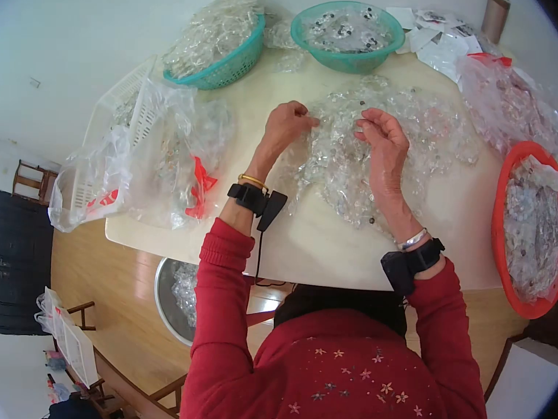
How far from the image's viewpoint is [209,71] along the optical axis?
0.414 metres

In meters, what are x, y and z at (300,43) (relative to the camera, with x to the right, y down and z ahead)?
(0.049, -0.330, 0.356)

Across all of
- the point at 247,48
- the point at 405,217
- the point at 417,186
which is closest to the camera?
the point at 405,217

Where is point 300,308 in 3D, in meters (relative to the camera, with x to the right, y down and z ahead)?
(0.060, 0.261, 0.553)

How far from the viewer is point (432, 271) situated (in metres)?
0.258

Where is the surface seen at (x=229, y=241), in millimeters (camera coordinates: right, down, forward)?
(-70, 45, 313)

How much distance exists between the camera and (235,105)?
494 millimetres

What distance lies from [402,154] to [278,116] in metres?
0.204

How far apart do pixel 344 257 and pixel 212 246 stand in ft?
0.686

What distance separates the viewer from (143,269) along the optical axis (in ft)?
5.179

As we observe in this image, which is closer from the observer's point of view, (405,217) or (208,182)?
(405,217)

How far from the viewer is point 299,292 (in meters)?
0.588

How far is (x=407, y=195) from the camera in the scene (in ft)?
1.094

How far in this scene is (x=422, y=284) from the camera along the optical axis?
265 millimetres

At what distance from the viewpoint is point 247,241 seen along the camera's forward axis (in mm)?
338

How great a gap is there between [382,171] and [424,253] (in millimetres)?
129

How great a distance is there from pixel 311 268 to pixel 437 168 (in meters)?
0.287

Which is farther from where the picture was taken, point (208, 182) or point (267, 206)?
point (208, 182)

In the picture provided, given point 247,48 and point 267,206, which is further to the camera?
point 247,48

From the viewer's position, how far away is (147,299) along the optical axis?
1517 mm

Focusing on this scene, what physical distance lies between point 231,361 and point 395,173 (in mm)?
306

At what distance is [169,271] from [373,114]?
0.844 meters

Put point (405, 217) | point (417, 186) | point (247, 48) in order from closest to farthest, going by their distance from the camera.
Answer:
1. point (405, 217)
2. point (417, 186)
3. point (247, 48)
